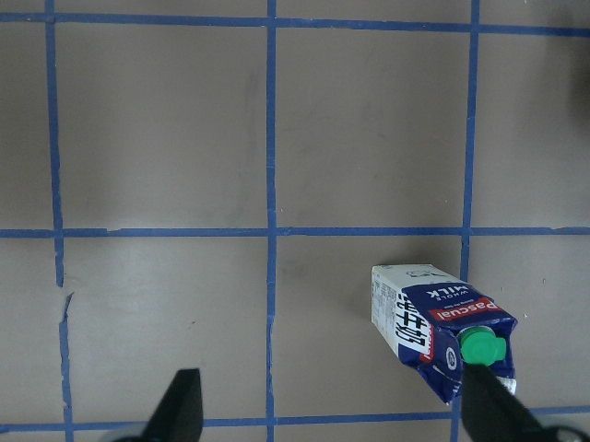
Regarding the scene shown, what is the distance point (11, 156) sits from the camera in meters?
0.48

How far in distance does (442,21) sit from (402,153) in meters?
0.16

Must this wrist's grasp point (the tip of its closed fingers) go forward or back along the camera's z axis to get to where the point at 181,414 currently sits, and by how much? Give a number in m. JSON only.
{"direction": "back", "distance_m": 0.039}

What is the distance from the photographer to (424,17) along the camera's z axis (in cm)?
49.1

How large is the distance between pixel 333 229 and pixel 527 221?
241 millimetres

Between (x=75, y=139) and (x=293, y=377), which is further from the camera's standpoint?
(x=293, y=377)

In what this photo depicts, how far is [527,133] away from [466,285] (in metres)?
0.23

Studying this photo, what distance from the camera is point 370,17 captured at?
0.49 m

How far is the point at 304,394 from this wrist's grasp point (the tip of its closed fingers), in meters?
0.41

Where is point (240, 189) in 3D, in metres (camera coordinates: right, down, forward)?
(-0.066, -0.037, 0.499)

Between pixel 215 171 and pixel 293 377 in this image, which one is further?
pixel 293 377

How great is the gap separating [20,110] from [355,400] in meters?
0.52

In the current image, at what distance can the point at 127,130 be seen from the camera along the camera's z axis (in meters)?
0.48

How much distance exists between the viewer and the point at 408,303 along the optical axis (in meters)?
0.40

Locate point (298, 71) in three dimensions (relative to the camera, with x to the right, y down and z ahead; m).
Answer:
(0.001, -0.171, 0.489)

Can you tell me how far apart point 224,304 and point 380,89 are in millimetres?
312

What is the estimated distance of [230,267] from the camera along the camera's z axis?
0.51 m

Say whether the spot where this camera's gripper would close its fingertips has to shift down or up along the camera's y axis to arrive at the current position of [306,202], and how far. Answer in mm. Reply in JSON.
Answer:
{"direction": "up", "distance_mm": 80}

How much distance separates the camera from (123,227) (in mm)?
496

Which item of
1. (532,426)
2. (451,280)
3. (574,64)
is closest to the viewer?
(532,426)

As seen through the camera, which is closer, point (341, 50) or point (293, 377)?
point (341, 50)

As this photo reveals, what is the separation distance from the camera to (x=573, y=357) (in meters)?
0.55

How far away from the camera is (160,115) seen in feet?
1.59

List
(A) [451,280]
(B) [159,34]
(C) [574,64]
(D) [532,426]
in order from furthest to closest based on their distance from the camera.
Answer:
(C) [574,64]
(B) [159,34]
(A) [451,280]
(D) [532,426]

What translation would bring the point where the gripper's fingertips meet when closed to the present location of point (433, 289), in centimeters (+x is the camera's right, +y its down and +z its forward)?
(11.7, 0.7, 24.2)

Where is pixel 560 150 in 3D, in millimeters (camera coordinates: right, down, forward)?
(321, -86, 519)

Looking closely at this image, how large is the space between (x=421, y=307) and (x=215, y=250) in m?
0.25
